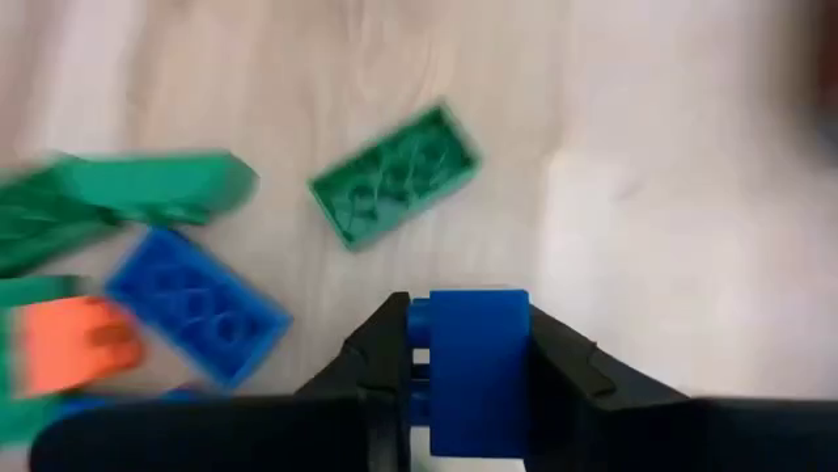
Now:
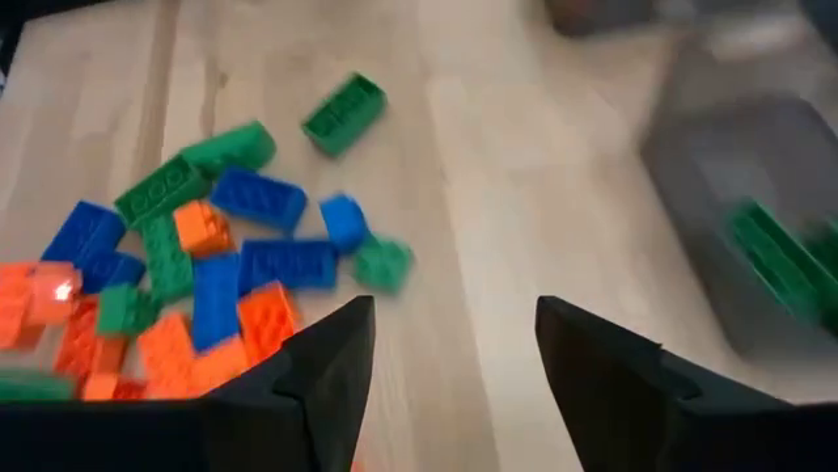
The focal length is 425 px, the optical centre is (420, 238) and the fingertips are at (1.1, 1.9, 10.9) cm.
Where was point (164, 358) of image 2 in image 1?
out of view
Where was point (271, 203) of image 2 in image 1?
[221, 329]
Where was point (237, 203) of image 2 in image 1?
[157, 318]
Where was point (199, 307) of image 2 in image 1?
out of view
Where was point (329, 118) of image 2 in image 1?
[365, 178]
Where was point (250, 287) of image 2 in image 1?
out of view
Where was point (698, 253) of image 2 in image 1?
out of view
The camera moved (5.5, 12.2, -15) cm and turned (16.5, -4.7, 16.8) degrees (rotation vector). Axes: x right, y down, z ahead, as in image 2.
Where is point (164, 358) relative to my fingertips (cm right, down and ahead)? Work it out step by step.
In image 1: out of view, so can't triangulate
Depth ≈ 26.9 cm
Right of the camera ≈ -16.4 cm
Down from the camera ≈ 7.7 cm
Offset = (right, down, depth) - fingertips = (-16.4, 7.7, 26.9) - (1.1, 1.9, 10.9) = (-17.5, 5.8, 16.0) cm
Would the fingertips close on that exact spot? no
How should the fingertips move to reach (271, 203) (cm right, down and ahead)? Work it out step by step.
In image 1: (221, 329)
Lens distortion: small
With the camera's turn undone = (221, 329) rotated by (-16.5, 4.7, -16.8) degrees = (295, 519)
Shift in y = 519 - 203 = 316 px
Pixels from centre = 519 - 238 = 281 px
Depth = (focal length × move down - pixels from centre × move ahead) / shift = (425 × 12.2 - 281 × (-15)) / 316 = (5185 - (-4215)) / 316 = 9400 / 316 = 29.7 cm
Right of the camera = (x - centre x) × depth / focal length = (271 - 420) × 29.7 / 425 = -10.4 cm
Down from the camera = (y - centre y) × depth / focal length = (203 - 238) × 29.7 / 425 = -2.4 cm
Offset = (right, down, depth) - fingertips = (-10.4, -2.4, 29.7) - (1.1, 1.9, 10.9) = (-11.5, -4.3, 18.8) cm
Would the fingertips close on that exact spot? no
